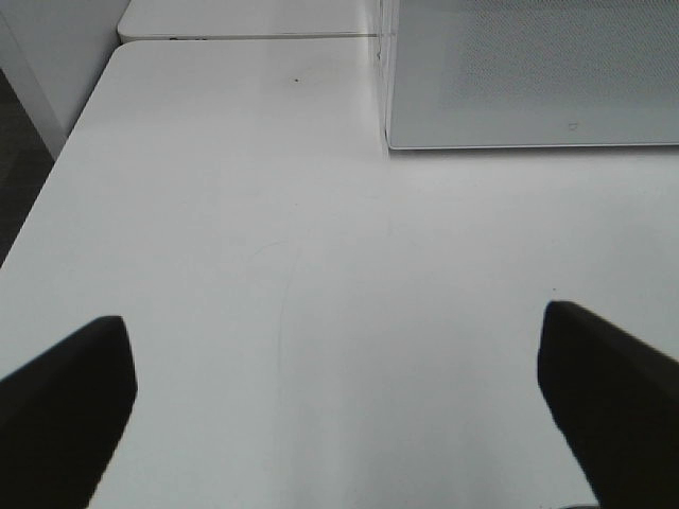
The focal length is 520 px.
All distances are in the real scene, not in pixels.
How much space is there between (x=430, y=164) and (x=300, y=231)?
0.156 m

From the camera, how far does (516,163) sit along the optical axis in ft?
1.747

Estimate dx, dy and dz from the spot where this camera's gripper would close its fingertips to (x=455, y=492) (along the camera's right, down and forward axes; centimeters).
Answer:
(7.5, 13.3, 21.3)

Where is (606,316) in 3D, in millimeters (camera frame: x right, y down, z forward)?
(211, 67, 415)

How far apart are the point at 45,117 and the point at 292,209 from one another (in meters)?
0.296

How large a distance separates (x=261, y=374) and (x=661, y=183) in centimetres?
41.5

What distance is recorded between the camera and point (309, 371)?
0.388 meters

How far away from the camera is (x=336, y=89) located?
62.8 centimetres

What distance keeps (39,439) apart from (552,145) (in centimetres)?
53.3

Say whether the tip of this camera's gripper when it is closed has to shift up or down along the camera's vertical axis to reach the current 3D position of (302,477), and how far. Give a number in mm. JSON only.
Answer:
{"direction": "down", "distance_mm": 127}

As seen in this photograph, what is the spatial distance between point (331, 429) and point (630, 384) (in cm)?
29.7

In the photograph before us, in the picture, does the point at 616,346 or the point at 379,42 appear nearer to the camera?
the point at 616,346

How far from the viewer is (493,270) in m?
0.447

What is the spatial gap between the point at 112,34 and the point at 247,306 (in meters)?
0.488

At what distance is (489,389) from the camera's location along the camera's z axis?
37.8 cm

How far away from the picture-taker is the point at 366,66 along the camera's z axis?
65.9cm

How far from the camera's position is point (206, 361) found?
0.396 metres

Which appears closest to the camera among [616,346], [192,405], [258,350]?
[616,346]

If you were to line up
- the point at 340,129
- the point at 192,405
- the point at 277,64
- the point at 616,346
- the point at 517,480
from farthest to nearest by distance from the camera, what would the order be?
1. the point at 277,64
2. the point at 340,129
3. the point at 192,405
4. the point at 517,480
5. the point at 616,346

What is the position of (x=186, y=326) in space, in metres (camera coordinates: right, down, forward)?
(-0.120, 0.075, 0.416)

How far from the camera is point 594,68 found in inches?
18.30

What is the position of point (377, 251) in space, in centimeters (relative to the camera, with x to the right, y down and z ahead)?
(3.5, 1.8, 46.2)

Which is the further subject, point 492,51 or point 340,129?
point 340,129

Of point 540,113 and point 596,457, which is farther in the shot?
point 540,113

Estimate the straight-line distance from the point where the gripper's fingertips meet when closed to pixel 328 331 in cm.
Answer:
29.3

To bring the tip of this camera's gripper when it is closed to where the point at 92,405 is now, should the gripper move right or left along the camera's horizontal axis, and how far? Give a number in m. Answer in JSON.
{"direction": "left", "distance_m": 0.048}

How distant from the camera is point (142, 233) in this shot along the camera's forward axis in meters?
0.483
